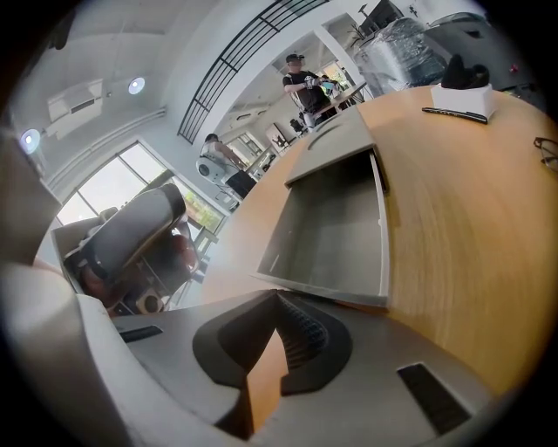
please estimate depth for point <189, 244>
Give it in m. Somewhere near 0.13 m.
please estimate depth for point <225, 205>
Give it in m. Somewhere near 5.09 m.
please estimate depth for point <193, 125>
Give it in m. Somewhere near 3.89 m.
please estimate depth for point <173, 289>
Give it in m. Somewhere near 0.12 m.
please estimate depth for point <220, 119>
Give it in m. Somewhere near 3.66 m.
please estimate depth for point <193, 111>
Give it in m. Somewhere near 3.48 m.
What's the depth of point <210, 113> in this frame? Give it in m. The depth is 3.51 m.
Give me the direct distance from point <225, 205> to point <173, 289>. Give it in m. I get 5.42 m.
